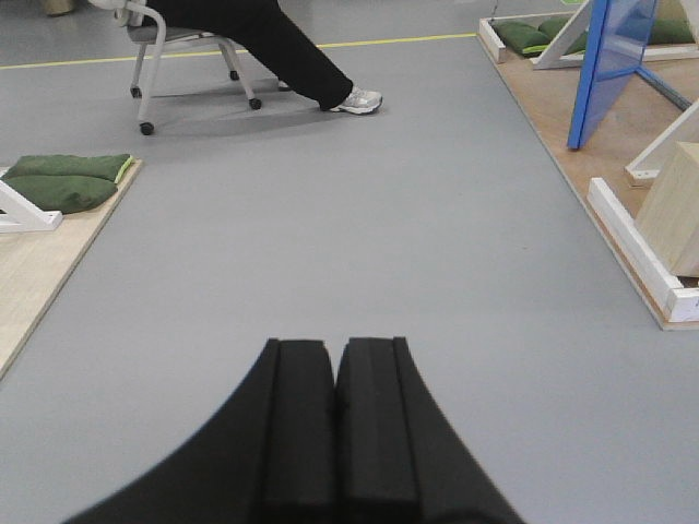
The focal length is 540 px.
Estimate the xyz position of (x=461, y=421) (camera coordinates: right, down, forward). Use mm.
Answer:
(246, 370, 1079)

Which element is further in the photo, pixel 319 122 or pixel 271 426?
pixel 319 122

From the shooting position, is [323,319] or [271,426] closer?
[271,426]

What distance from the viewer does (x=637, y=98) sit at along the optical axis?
2194 millimetres

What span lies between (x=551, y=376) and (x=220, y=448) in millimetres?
1188

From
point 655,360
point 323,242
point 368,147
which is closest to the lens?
point 655,360

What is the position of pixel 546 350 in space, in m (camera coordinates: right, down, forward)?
(0.465, 0.256, 1.209)

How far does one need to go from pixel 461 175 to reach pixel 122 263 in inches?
44.47

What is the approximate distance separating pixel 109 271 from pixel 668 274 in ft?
4.79

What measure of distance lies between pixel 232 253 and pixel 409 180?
0.66 metres

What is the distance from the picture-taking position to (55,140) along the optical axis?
2407 mm

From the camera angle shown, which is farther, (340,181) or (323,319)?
(340,181)

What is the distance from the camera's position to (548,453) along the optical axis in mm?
1015

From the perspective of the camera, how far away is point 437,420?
0.11 meters

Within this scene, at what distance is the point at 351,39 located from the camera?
127.79 inches

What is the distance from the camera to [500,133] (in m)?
2.08

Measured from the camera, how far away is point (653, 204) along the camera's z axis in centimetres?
132.2

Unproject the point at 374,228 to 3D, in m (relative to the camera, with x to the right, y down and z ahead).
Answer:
(0.111, -0.023, 1.642)

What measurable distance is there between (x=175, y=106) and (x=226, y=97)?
246 mm

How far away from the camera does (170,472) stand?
0.292 feet

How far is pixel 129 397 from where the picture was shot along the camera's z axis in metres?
1.20

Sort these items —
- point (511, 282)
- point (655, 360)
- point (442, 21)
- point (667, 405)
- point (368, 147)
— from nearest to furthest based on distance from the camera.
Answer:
point (667, 405), point (655, 360), point (511, 282), point (368, 147), point (442, 21)

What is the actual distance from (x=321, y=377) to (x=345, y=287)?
51.46 inches
